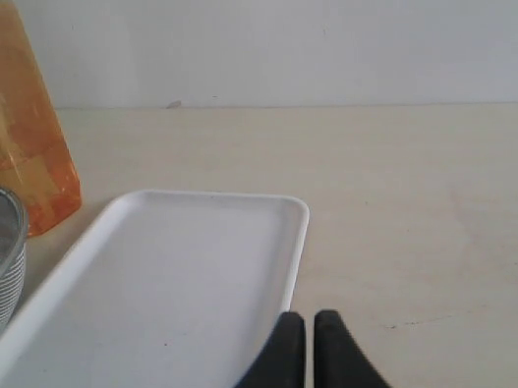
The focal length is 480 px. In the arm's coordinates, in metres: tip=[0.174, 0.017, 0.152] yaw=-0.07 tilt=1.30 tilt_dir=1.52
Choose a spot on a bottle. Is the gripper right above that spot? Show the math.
Bottle: pixel (37, 171)
Where the gripper would land: below the picture
Error right in the picture ≈ -0.252 m
Error up in the picture ≈ 0.305 m
Picture right, in the arm's axes = (cos(yaw), sin(yaw)) = (cos(-0.07), sin(-0.07)) = (0.998, -0.070)
Picture up, in the arm's axes = (-sin(yaw), cos(yaw)) = (0.070, 0.998)
Move = error right × picture right + error up × picture up = -0.252 × (0.998, -0.070) + 0.305 × (0.070, 0.998) = (-0.230, 0.322) m
Target = tip + move = (0.174, 0.017) + (-0.230, 0.322) = (-0.056, 0.339) m
Distance to move = √((-0.230)² + 0.322²) = 0.396 m
Lined up (within 0.02 m)? 0.396 ≥ 0.02, so no
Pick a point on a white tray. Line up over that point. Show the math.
White tray: pixel (160, 306)
Where the gripper would land: below the picture
Error right in the picture ≈ -0.122 m
Error up in the picture ≈ 0.186 m
Picture right, in the arm's axes = (cos(yaw), sin(yaw)) = (cos(-0.07), sin(-0.07)) = (0.998, -0.070)
Picture up, in the arm's axes = (-sin(yaw), cos(yaw)) = (0.070, 0.998)
Move = error right × picture right + error up × picture up = -0.122 × (0.998, -0.070) + 0.186 × (0.070, 0.998) = (-0.109, 0.194) m
Target = tip + move = (0.174, 0.017) + (-0.109, 0.194) = (0.065, 0.211) m
Distance to move = √((-0.109)² + 0.194²) = 0.223 m
Already lined up (within 0.02 m)? 0.223 ≥ 0.02, so no
